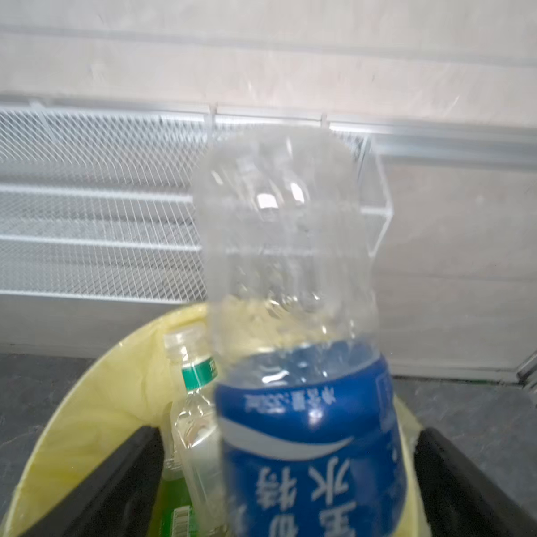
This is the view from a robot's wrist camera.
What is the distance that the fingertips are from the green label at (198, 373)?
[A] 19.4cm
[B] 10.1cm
A
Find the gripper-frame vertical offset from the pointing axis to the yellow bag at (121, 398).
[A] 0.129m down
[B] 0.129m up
A
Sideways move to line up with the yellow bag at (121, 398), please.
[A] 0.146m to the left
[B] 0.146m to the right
A
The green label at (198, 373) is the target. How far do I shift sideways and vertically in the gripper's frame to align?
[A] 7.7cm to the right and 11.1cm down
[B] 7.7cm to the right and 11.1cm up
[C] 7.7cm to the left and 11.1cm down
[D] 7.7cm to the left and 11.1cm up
C
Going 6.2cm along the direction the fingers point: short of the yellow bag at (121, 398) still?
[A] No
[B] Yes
B
